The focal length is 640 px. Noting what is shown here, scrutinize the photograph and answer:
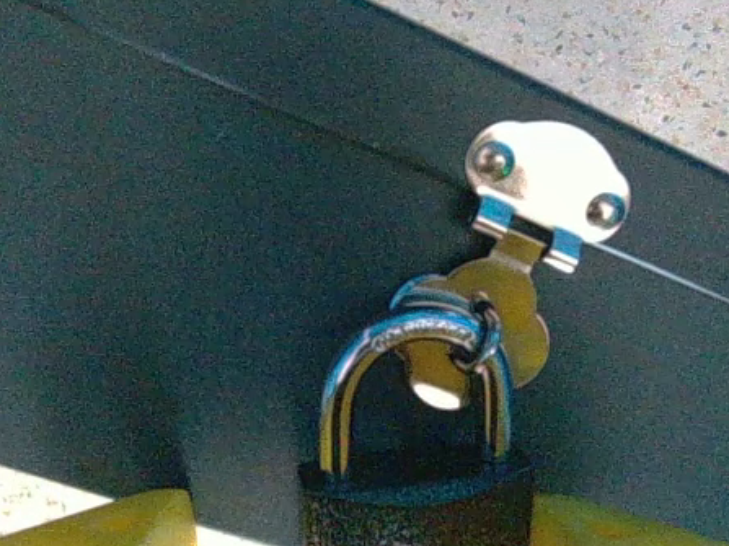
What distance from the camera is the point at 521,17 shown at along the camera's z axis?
7.87 inches

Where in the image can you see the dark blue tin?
(119, 228)

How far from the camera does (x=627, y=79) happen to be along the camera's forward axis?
209 mm

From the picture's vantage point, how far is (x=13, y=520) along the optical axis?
22.2 cm

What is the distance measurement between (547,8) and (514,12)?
1.0 cm

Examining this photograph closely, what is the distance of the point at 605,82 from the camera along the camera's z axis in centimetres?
20.8

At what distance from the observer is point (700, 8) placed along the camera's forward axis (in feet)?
0.675

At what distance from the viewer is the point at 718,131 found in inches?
8.52

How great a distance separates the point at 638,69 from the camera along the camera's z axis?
0.208 meters

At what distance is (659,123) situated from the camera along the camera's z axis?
21.4cm

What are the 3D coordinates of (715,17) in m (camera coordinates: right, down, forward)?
(0.112, -0.082, 0.207)

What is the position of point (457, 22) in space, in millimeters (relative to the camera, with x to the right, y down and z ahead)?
(28, -77, 198)
